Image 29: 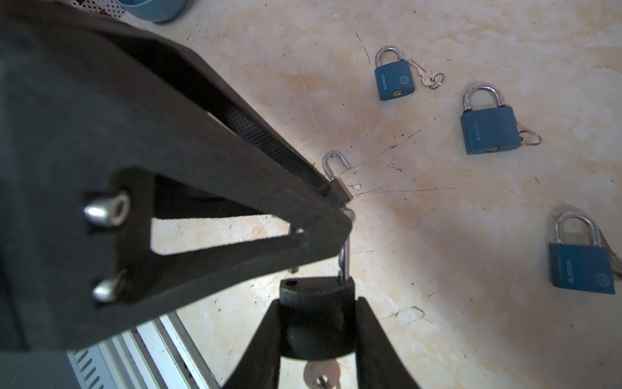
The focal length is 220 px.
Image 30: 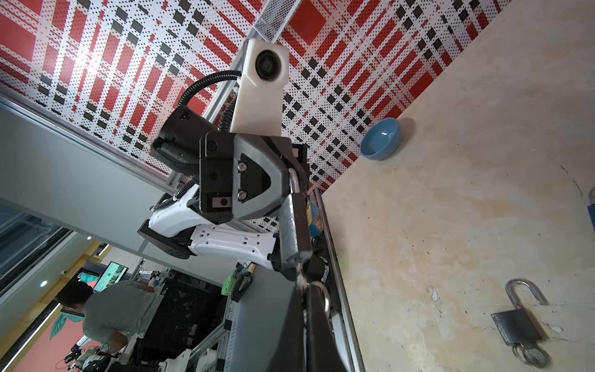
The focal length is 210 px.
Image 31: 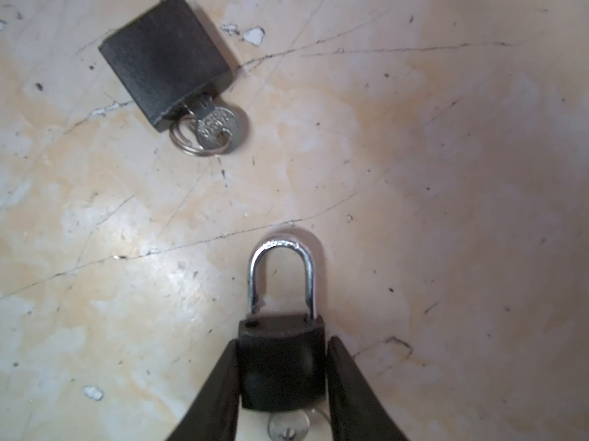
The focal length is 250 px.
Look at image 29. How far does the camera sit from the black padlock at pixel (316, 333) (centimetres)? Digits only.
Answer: 8.5
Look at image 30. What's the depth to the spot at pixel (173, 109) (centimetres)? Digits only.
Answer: 60.3
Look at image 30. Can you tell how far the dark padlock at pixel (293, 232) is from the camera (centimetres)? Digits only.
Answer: 10.0
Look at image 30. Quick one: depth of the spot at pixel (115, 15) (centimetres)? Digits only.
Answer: 49.0
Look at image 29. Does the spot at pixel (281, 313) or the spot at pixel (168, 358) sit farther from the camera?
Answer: spot at pixel (168, 358)
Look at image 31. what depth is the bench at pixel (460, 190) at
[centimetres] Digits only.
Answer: 10.2
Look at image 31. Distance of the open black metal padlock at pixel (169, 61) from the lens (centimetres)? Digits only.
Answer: 7.5
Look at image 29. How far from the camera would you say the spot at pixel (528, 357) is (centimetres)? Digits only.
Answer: 18.5
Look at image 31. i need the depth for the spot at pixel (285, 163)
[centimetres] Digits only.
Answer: 9.4
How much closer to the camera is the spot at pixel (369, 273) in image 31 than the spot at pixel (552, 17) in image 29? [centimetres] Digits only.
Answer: 13.5
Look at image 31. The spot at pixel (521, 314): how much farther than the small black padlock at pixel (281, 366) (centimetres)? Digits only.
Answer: 2.5
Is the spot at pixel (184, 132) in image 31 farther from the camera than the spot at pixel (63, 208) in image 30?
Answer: No
